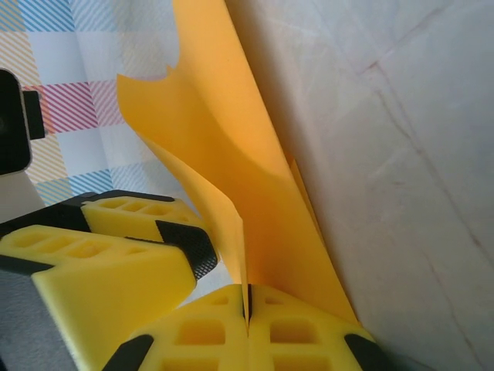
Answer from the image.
How far must you still advance to be level with the paper at (224, 147)? Report lengths in centimetres.
Answer: 2.2 cm.
to point at the paper at (224, 147) how must the gripper move in left right and up down
Report lengths in centimetres.
Answer: Left 0.8 cm, up 4.2 cm.
